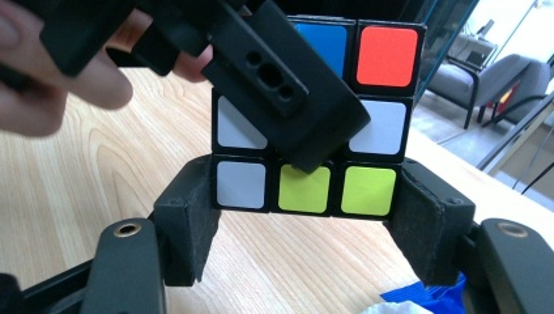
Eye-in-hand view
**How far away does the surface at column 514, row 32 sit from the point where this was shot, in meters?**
3.557

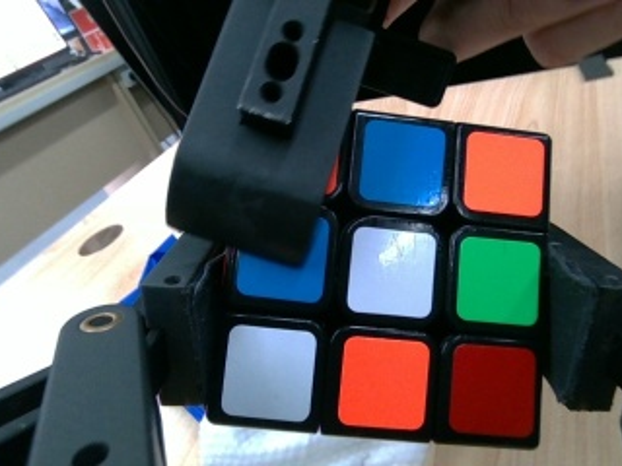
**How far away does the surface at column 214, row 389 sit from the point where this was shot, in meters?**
0.078

